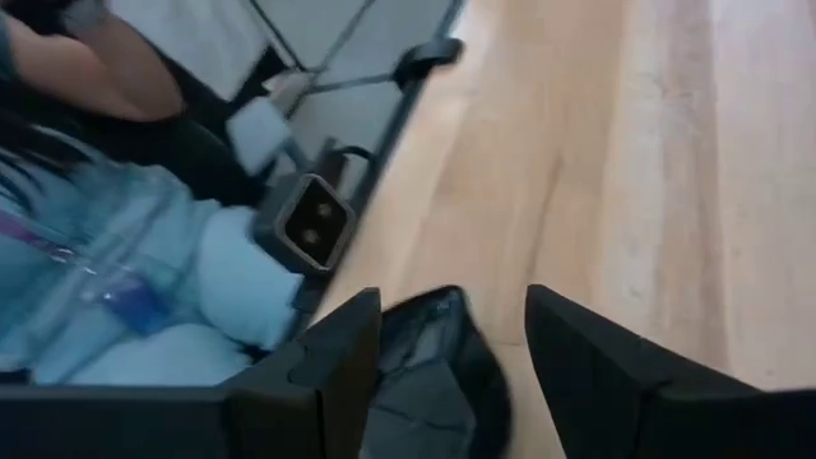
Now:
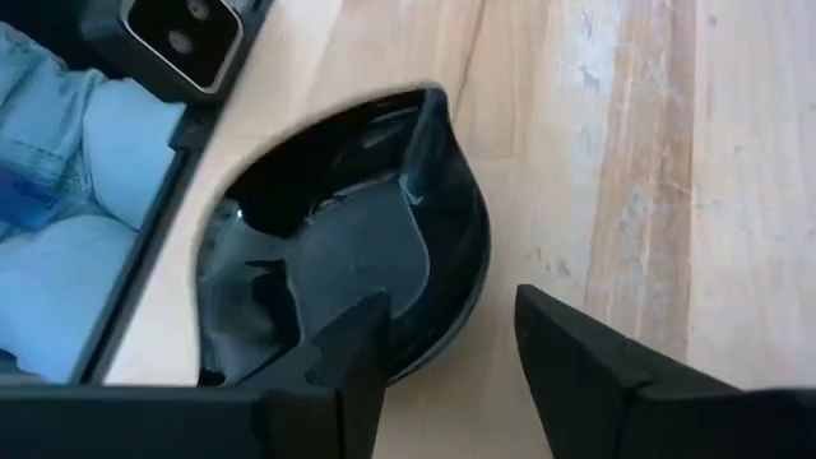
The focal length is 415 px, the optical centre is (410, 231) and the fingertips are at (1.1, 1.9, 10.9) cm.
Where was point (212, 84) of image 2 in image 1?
[327, 263]
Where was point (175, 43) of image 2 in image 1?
[307, 237]
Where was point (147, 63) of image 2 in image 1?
[287, 251]
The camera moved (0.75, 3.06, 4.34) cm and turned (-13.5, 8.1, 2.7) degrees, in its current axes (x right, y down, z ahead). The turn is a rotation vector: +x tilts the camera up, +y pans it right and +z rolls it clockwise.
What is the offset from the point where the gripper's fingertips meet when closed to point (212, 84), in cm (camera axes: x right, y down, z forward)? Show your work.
Same point in image 1: (327, 263)
Lens distortion: small
Corrected for the turn = (327, 263) rotated by (13.5, -8.1, -2.7) degrees = (262, 169)
Shift in y = 169 - 84 = 85 px
Pixels from centre = 169 - 231 = -62 px
Depth = (focal length × move down - pixels from centre × move ahead) / shift = (415 × 3.06 - (-62) × 4.34) / 85 = (1269.9 - (-269.08)) / 85 = 1538.98 / 85 = 18.1 cm
Right of the camera = (x - centre x) × depth / focal length = (212 - 410) × 18.1 / 415 = -8.6 cm
Down from the camera = (y - centre y) × depth / focal length = (84 - 231) × 18.1 / 415 = -6.4 cm
From the fingertips = (right, down, depth) - fingertips = (-8.6, -6.4, 18.1) - (1.1, 1.9, 10.9) = (-9.7, -8.3, 7.2) cm
Between the fingers? no
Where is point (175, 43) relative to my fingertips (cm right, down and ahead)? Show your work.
Same point in image 1: (307, 237)
Lens distortion: small
Corrected for the turn = (307, 237) rotated by (13.5, -8.1, -2.7) degrees = (236, 142)
Shift in y = 142 - 43 = 99 px
Pixels from centre = 142 - 231 = -89 px
Depth = (focal length × move down - pixels from centre × move ahead) / shift = (415 × 3.06 - (-89) × 4.34) / 99 = (1269.9 - (-386.26)) / 99 = 1656.16 / 99 = 16.7 cm
Right of the camera = (x - centre x) × depth / focal length = (175 - 410) × 16.7 / 415 = -9.5 cm
Down from the camera = (y - centre y) × depth / focal length = (43 - 231) × 16.7 / 415 = -7.6 cm
From the fingertips = (right, down, depth) - fingertips = (-9.5, -7.6, 16.7) - (1.1, 1.9, 10.9) = (-10.6, -9.5, 5.8) cm
Between the fingers? no
